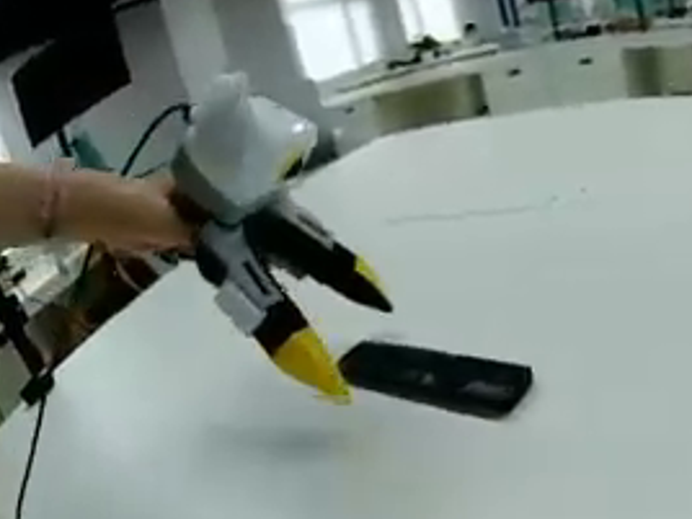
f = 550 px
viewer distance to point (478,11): 4.9 metres
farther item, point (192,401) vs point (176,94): point (176,94)
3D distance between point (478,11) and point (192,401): 5.3 metres
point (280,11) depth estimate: 3.3 metres
